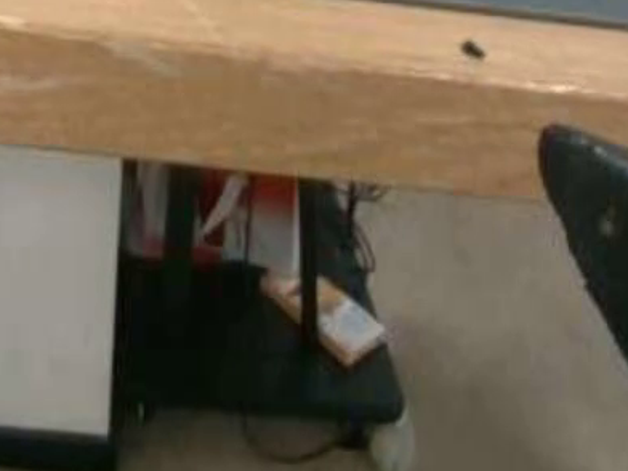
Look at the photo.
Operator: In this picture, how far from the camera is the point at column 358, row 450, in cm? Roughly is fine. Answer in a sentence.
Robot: Relative to the camera, the point at column 358, row 450 sits at a depth of 125 cm.
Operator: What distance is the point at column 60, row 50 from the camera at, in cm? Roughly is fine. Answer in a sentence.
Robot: The point at column 60, row 50 lies at roughly 15 cm from the camera.
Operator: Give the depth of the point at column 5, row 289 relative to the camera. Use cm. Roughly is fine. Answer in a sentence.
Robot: Along the camera's viewing axis, the point at column 5, row 289 is 96 cm out.
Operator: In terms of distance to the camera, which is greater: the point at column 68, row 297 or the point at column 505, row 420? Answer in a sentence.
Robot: In terms of distance to the camera, between the point at column 68, row 297 and the point at column 505, row 420 the larger belongs to the point at column 505, row 420.
